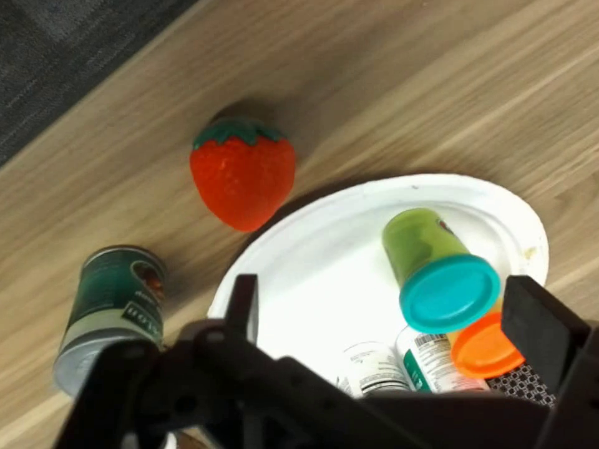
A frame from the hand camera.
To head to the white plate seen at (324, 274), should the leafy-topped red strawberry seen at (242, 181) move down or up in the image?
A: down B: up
A
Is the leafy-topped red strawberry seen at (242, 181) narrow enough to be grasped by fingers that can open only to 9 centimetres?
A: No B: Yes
B
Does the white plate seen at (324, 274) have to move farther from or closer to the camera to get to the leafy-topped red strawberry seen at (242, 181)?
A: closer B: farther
A
